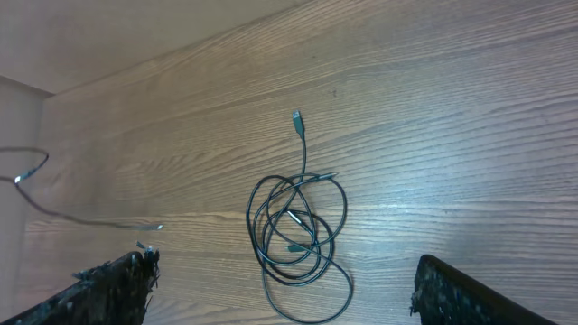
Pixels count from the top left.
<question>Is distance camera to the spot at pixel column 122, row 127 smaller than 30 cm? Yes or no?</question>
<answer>no</answer>
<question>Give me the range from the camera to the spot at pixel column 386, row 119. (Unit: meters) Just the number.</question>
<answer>0.438</answer>
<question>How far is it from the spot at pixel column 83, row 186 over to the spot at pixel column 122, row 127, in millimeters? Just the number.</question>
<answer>191</answer>
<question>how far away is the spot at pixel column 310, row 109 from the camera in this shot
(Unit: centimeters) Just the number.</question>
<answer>49.7</answer>
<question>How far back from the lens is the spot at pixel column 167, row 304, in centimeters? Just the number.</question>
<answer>56.2</answer>
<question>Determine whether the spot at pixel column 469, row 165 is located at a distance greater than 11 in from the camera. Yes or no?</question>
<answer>yes</answer>
